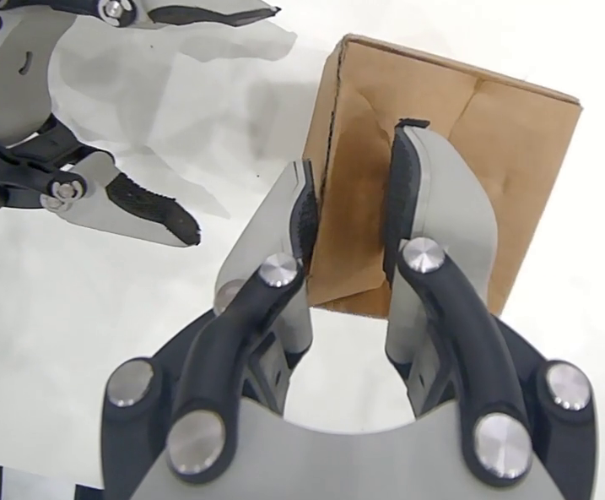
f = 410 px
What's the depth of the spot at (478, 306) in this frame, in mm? 77 mm.
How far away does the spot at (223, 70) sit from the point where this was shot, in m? The camera is 0.192 m from the spot at (223, 70).
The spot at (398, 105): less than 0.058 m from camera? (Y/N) N
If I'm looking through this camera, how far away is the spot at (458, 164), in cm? About 9.2 cm from the camera.
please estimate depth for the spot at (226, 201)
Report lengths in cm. I'd estimate 21.9 cm.
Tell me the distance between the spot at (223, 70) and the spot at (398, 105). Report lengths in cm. My estimate is 11.3 cm.
